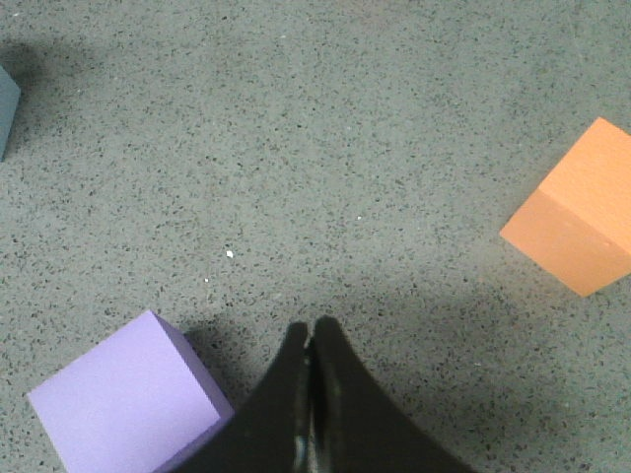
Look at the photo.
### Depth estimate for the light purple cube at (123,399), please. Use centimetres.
The light purple cube at (123,399) sits about 20.9 cm away.

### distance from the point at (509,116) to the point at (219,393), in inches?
Roughly 10.2 in.

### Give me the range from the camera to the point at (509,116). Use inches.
The camera is 13.3 in from the point at (509,116).

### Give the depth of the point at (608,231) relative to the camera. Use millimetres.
Maybe 236 mm.

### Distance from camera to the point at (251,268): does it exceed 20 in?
no

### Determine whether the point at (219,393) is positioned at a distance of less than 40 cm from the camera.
yes

